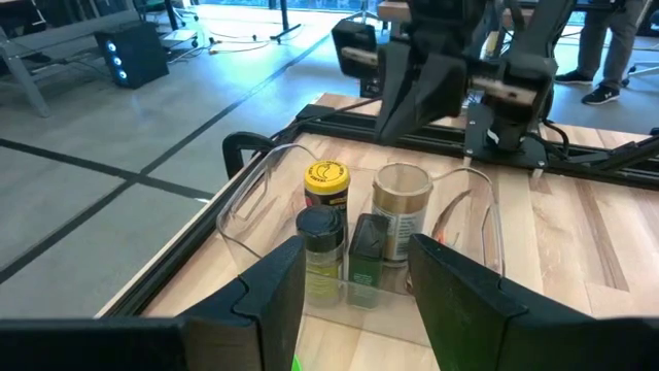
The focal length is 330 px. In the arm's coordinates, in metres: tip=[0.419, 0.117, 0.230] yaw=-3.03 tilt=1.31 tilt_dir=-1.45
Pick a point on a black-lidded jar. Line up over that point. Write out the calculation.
Black-lidded jar: at (319, 222)
Where the gripper would land: below the image
Gap right in the image ≈ -0.026 m
Gap up in the image ≈ 0.154 m
Image right, in the arm's axes = (cos(yaw), sin(yaw)) = (cos(-3.03), sin(-3.03)) = (-0.994, -0.111)
Image up, in the arm's axes = (-sin(yaw), cos(yaw)) = (0.111, -0.994)
Move = gap right × image right + gap up × image up = -0.026 × (-0.994, -0.111) + 0.154 × (0.111, -0.994) = (0.043, -0.150) m
Target = tip + move = (0.419, 0.117) + (0.043, -0.150) = (0.462, -0.033) m
Distance to move = √(0.043² + (-0.150)²) = 0.156 m
Lined up already (within 0.02 m)? 0.156 ≥ 0.02, so no
